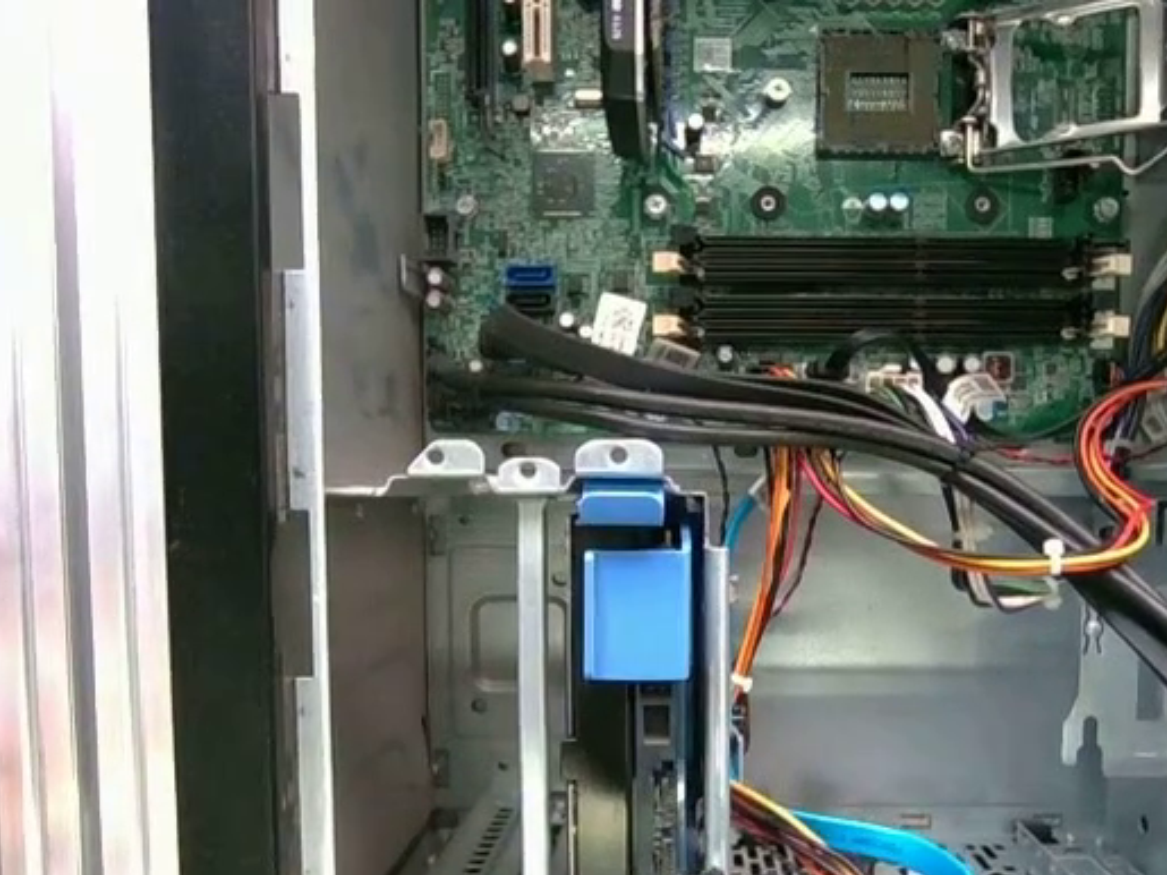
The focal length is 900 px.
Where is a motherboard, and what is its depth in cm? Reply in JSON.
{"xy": [748, 191], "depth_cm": 31.2}
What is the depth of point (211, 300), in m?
0.159
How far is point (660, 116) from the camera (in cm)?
29.4
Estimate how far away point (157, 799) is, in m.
0.342
